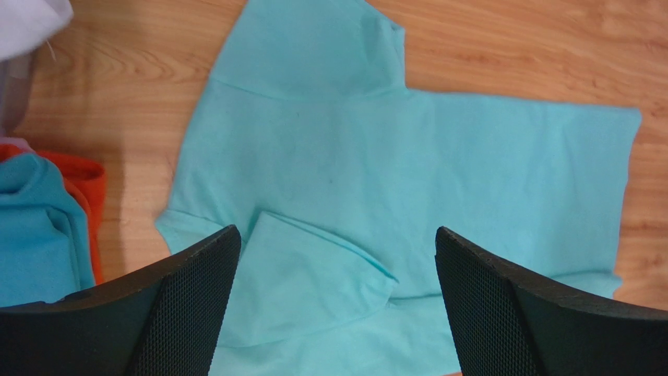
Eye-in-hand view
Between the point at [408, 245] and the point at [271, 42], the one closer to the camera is the point at [271, 42].
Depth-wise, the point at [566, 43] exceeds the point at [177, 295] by 314 mm.
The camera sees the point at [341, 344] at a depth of 373 mm.
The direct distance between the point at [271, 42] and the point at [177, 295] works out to 270 mm.
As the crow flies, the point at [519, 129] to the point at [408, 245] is 193 mm.
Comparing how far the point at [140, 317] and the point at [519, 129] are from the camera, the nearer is the point at [140, 317].
